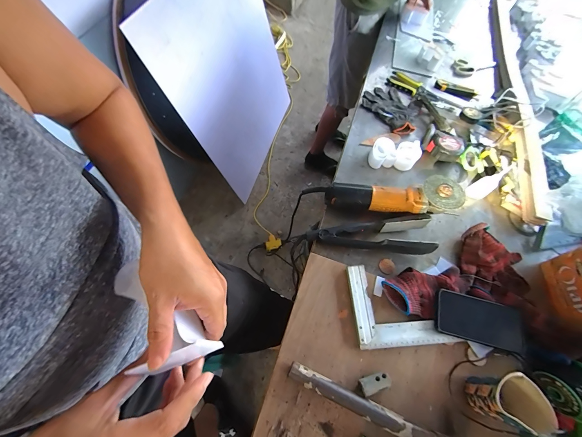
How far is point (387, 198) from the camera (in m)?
0.54
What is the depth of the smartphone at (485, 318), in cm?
48.2
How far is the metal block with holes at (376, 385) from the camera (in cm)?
43.2
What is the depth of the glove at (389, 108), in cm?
77.2
